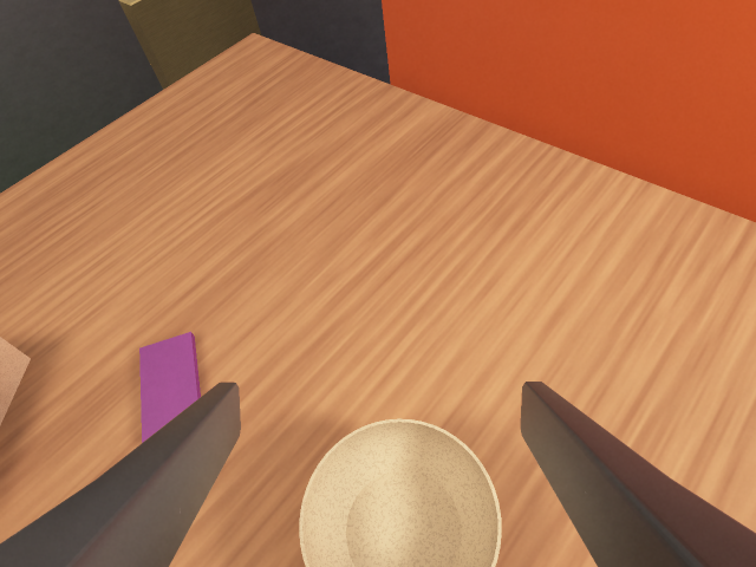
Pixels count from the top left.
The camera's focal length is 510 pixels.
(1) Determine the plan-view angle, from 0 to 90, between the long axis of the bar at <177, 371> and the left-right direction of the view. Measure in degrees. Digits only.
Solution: 73
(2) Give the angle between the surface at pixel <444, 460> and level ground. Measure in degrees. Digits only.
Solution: 53
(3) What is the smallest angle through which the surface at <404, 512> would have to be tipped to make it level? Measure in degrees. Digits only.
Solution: 0
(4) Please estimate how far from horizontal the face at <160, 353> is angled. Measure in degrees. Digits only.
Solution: 0
